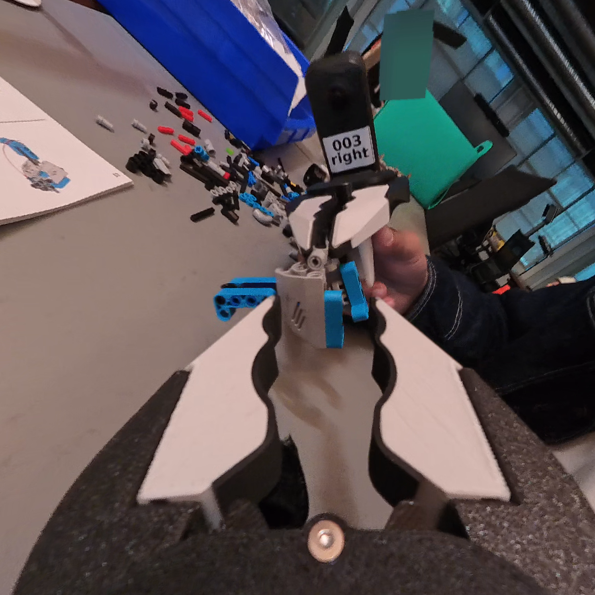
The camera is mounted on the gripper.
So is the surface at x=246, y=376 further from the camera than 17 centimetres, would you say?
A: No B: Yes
A
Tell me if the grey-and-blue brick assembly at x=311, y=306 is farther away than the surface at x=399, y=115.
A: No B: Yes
A
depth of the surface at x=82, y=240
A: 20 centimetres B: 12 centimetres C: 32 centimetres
A
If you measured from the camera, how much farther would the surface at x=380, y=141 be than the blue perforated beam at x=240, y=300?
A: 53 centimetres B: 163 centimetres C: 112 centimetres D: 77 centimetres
C
